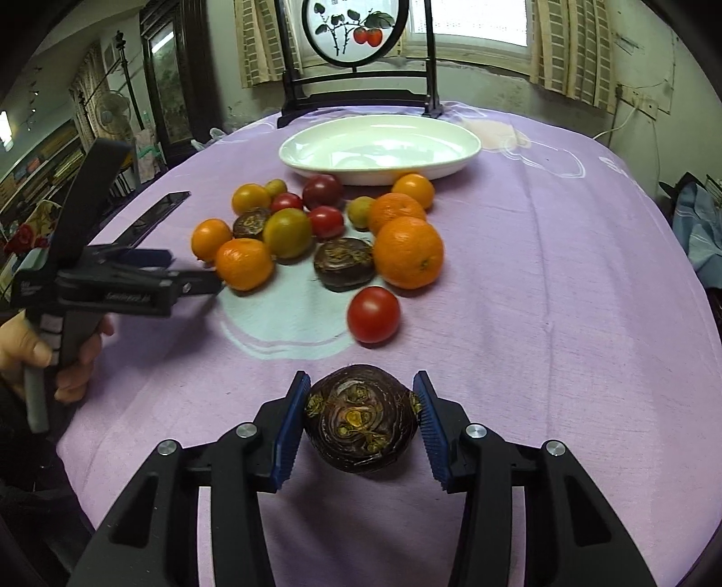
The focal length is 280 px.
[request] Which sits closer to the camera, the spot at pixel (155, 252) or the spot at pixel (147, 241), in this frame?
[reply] spot at pixel (155, 252)
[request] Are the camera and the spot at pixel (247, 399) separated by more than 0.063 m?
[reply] Yes.
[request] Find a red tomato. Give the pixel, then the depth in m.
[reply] (372, 315), 0.14 m
